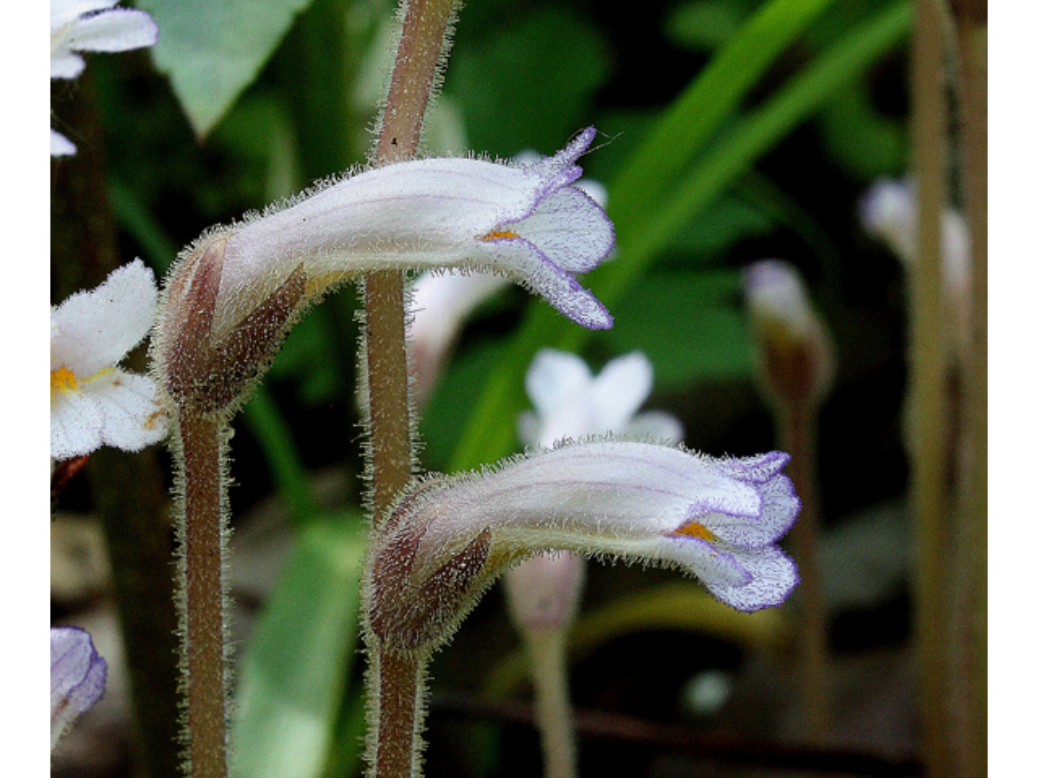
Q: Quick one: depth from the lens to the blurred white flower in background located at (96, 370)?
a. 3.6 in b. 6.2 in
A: a
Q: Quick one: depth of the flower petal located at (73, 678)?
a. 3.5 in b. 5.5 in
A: a
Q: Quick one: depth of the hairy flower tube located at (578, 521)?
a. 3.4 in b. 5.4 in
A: a
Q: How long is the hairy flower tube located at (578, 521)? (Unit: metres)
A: 0.020 m.
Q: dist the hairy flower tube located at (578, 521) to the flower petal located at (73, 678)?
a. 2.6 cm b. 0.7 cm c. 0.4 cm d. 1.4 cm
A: a
